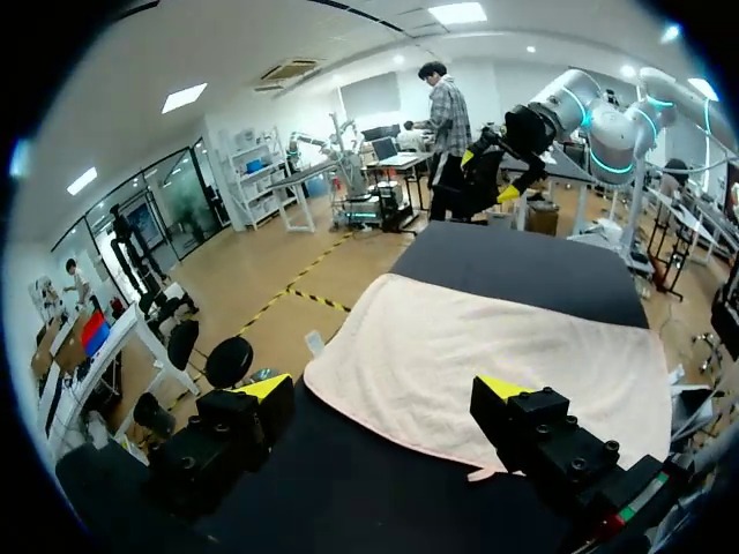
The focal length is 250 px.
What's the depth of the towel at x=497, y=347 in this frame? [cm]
Around 37.4 centimetres.
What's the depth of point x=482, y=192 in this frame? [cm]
Around 168.0 centimetres.
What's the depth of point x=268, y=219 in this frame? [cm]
Around 370.6 centimetres.
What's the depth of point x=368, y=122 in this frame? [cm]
Around 424.8 centimetres.
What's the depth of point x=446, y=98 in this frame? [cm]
Around 156.6 centimetres.
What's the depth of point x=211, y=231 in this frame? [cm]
Around 382.9 centimetres.
